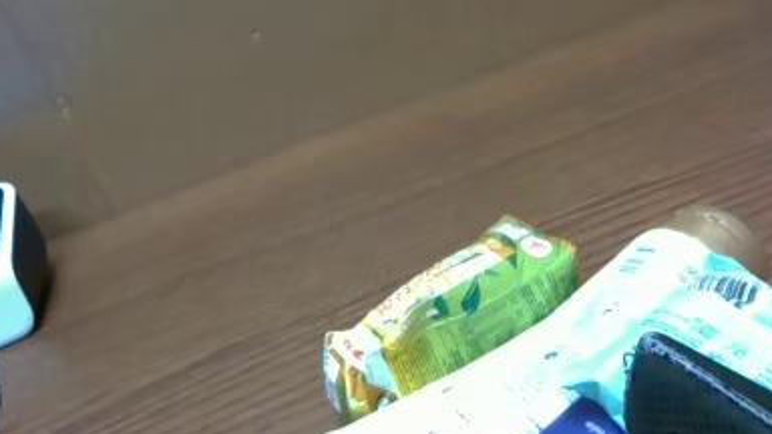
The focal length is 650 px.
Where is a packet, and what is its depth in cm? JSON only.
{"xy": [499, 284], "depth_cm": 30.8}
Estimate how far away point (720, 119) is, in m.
0.44
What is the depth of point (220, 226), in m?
0.55
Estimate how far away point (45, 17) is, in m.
0.59
